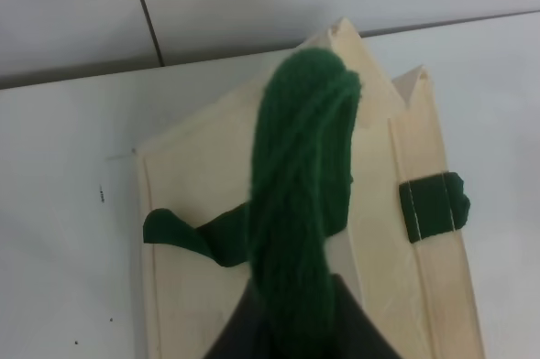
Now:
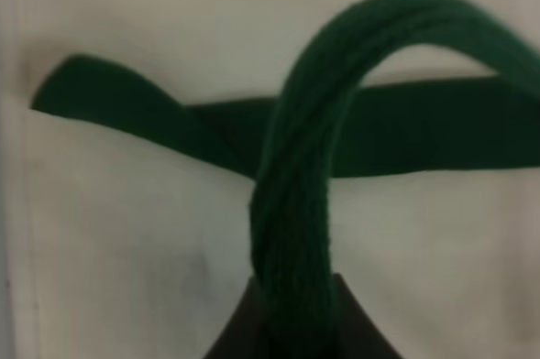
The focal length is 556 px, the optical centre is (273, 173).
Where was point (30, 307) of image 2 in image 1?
[160, 345]
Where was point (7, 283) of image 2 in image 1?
[146, 328]
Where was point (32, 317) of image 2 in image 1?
[161, 352]
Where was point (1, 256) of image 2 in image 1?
[144, 309]
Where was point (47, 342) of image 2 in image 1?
out of view
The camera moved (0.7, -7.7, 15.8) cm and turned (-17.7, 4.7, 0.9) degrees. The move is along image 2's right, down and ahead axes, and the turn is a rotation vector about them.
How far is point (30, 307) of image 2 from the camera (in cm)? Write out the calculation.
Match in image 1: (160, 345)
Lens distortion: small
Corrected for the turn = (160, 345) rotated by (17.7, -4.7, -0.9) degrees = (119, 172)
Disparity in y = 172 - 307 = -135 px
Pixels from centre = 172 - 173 = -1 px
Depth = (focal length * move down - pixels from centre * move ahead) / disparity = (556 * (-7.7) - (-1) * 15.8) / (-135) = (-4281.2 - (-15.8)) / (-135) = -4265.4 / (-135) = 31.6 cm
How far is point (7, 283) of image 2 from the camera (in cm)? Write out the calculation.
Match in image 1: (146, 328)
Lens distortion: small
Corrected for the turn = (146, 328) rotated by (17.7, -4.7, -0.9) degrees = (103, 156)
Disparity in y = 156 - 283 = -127 px
Pixels from centre = 156 - 173 = -17 px
Depth = (focal length * move down - pixels from centre * move ahead) / disparity = (556 * (-7.7) - (-17) * 15.8) / (-127) = (-4281.2 - (-268.6)) / (-127) = -4012.6 / (-127) = 31.6 cm
